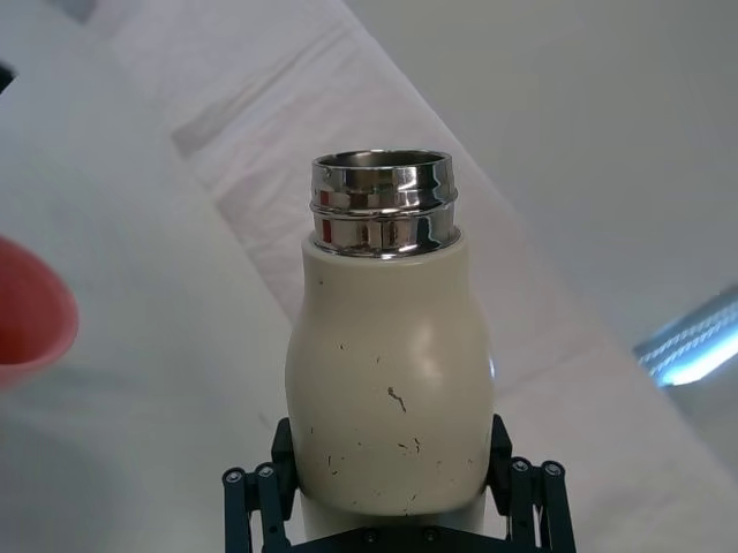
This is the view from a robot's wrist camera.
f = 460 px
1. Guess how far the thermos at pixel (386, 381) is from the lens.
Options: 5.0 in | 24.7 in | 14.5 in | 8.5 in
5.0 in
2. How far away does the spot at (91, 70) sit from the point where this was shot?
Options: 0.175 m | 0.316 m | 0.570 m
0.570 m
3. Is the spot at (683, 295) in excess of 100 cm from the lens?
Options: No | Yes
No
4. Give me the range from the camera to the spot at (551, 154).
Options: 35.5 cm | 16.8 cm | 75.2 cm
75.2 cm
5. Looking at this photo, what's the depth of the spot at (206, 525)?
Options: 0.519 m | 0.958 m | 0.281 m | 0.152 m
0.281 m
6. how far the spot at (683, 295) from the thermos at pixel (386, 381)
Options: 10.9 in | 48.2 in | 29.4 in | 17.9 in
29.4 in
